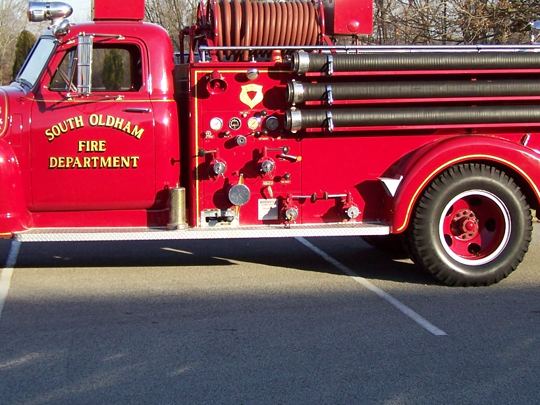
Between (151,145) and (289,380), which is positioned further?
(151,145)

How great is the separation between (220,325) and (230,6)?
2879 millimetres

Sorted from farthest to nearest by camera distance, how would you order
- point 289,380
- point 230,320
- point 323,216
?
point 323,216, point 230,320, point 289,380

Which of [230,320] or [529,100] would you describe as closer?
[230,320]

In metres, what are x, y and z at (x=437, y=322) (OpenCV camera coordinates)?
(1.26, 0.90, 6.26)

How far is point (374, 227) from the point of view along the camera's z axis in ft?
23.6

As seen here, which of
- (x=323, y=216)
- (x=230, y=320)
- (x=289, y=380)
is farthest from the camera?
(x=323, y=216)

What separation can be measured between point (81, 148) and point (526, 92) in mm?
3957

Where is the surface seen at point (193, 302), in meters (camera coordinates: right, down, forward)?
(-0.62, 0.81, 6.68)

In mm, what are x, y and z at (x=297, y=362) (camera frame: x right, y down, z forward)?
(179, 1026, 5334)

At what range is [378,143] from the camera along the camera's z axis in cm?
736

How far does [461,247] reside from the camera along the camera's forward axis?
24.3ft

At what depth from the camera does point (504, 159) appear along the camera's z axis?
7220 millimetres

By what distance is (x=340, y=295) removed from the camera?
23.1 ft

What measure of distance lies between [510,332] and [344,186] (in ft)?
6.61

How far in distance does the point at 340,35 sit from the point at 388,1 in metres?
11.0

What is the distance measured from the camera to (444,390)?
4.90 metres

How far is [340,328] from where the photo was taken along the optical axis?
608 centimetres

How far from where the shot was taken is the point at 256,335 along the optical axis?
585 cm

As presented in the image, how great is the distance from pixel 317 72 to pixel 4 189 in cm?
283

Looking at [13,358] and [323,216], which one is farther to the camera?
[323,216]

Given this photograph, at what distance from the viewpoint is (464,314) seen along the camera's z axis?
6.48m

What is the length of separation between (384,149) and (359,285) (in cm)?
124
